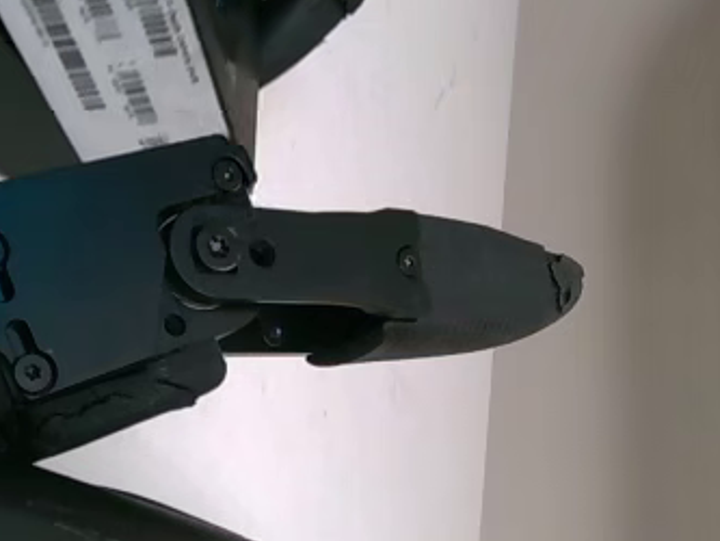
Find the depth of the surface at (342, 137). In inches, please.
18.3 inches.
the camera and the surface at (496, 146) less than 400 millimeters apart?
No.
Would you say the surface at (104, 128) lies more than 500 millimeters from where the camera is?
No.
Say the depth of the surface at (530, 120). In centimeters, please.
96.4 centimeters.
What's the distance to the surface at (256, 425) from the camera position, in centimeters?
33.1 centimeters.
